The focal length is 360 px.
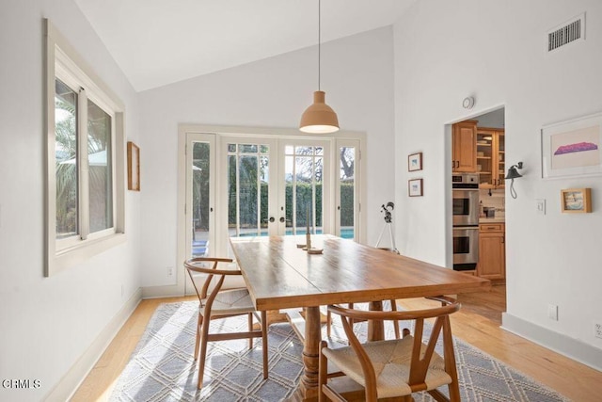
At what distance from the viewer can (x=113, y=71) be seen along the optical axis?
10.3ft

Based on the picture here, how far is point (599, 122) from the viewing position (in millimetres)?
2486

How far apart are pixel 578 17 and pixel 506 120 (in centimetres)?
92

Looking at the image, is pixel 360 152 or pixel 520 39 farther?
pixel 360 152

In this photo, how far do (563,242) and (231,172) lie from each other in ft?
11.5

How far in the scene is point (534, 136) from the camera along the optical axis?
3.00 metres

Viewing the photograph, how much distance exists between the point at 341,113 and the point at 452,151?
1589mm

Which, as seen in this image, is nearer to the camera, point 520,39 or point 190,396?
point 190,396

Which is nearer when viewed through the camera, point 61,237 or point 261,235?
point 61,237

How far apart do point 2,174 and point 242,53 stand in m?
3.14

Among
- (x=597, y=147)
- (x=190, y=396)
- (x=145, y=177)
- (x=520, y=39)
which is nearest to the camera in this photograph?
(x=190, y=396)

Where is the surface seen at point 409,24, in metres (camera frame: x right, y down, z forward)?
(1.46, -2.38, 4.79)

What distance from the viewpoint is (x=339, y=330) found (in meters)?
3.13

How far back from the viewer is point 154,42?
3.07 m

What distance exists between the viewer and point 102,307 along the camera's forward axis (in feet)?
9.12

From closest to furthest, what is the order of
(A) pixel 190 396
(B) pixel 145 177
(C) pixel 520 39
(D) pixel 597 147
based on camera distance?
(A) pixel 190 396, (D) pixel 597 147, (C) pixel 520 39, (B) pixel 145 177

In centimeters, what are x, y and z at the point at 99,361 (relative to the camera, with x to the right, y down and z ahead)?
(-146, 116, 258)

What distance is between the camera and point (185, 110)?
4363 millimetres

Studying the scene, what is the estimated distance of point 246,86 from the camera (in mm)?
4551

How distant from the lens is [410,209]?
4801 millimetres

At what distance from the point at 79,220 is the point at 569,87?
3765mm

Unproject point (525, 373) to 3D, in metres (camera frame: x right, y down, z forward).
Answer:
(1.52, 1.17, 2.42)

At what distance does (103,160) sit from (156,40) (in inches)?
44.8
